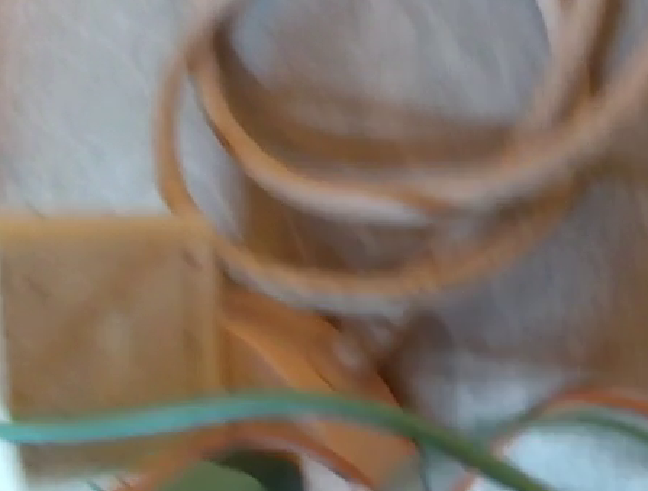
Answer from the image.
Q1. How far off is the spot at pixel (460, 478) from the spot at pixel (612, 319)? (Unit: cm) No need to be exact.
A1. 5

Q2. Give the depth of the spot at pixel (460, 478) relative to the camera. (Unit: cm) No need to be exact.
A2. 13

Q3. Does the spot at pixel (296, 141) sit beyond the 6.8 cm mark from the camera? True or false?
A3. true

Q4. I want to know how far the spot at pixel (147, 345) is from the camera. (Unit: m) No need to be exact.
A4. 0.12

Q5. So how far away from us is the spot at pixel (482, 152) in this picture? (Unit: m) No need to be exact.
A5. 0.13

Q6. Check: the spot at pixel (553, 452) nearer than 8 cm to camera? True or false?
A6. false

